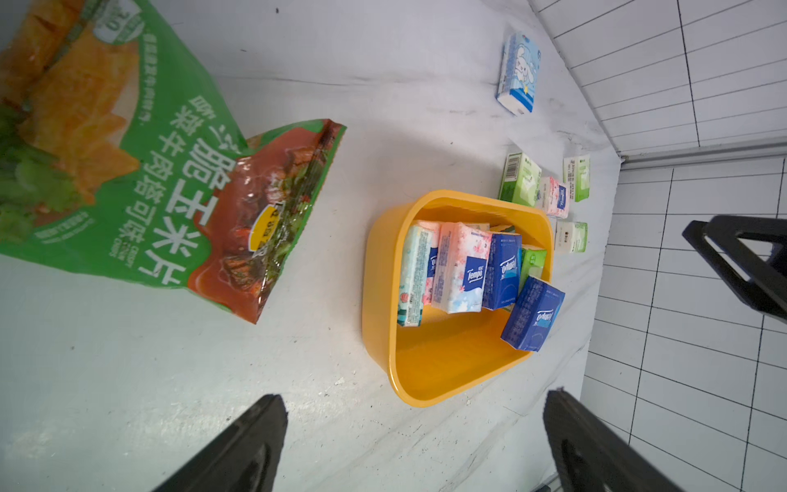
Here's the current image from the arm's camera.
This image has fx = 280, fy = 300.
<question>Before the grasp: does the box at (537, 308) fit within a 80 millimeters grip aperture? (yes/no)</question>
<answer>yes</answer>
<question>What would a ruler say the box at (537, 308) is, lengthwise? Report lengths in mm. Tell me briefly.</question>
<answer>Roughly 72 millimeters.</answer>
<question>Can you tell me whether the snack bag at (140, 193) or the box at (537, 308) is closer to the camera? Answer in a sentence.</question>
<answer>The nearer one is the snack bag.</answer>
